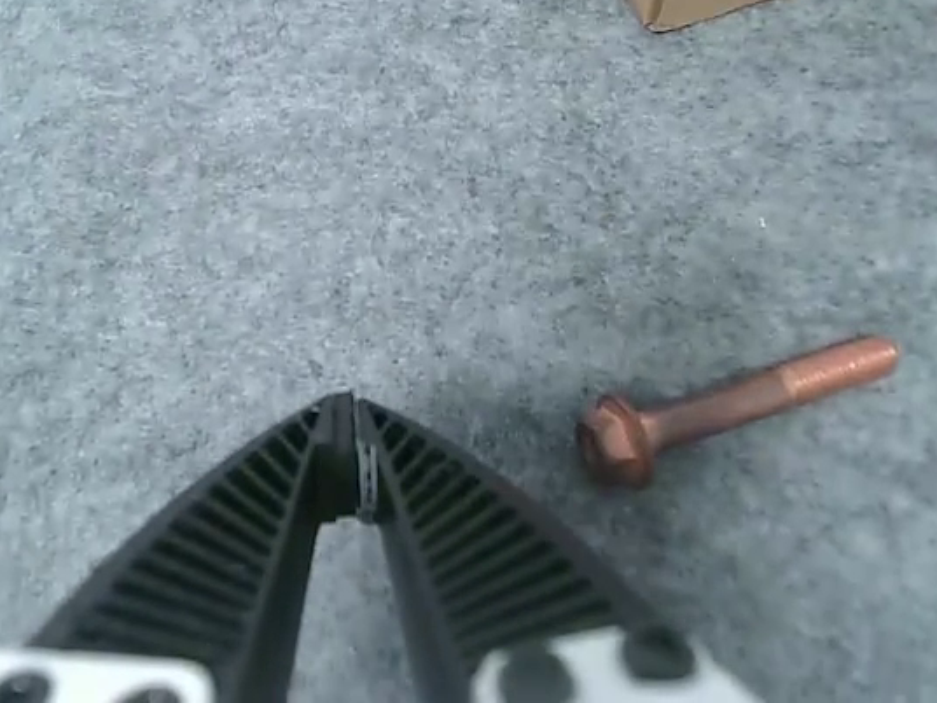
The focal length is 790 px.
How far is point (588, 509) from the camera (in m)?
0.17
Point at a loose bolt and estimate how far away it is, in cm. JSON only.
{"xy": [729, 408], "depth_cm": 17.0}
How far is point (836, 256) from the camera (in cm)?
19.6
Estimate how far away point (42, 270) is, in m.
0.20
